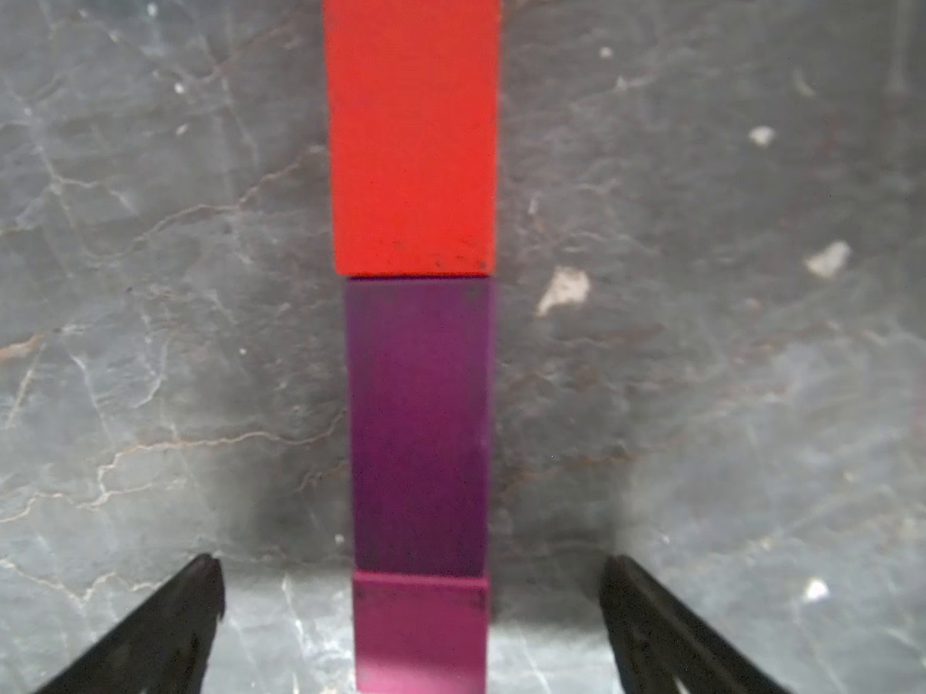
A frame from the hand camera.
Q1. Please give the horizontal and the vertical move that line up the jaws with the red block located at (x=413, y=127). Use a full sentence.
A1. You point straight at the red block located at (x=413, y=127) after moving 0.1 inches left and 3.5 inches up.

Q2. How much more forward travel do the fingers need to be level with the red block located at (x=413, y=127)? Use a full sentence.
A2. For the fingertips to be even with the red block located at (x=413, y=127), the arm must advance 0.5 inches.

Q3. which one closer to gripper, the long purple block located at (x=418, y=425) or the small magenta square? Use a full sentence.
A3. If you compare the long purple block located at (x=418, y=425) and the small magenta square, the one nearest the gripper jaws is the small magenta square.

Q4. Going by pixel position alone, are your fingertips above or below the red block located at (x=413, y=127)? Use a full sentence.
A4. In the image, the fingertips are below the red block located at (x=413, y=127).

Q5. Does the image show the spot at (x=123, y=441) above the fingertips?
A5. Yes.

